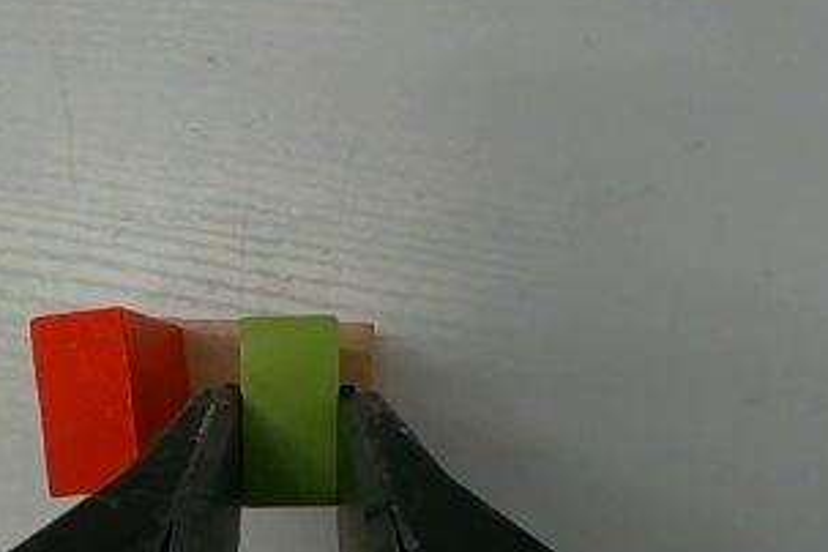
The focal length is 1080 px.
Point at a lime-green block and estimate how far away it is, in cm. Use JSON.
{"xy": [285, 351], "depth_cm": 14.5}
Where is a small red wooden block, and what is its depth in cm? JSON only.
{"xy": [110, 364], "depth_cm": 14.4}
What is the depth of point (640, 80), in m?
0.217
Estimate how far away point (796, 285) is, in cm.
21.2
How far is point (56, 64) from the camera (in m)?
0.224
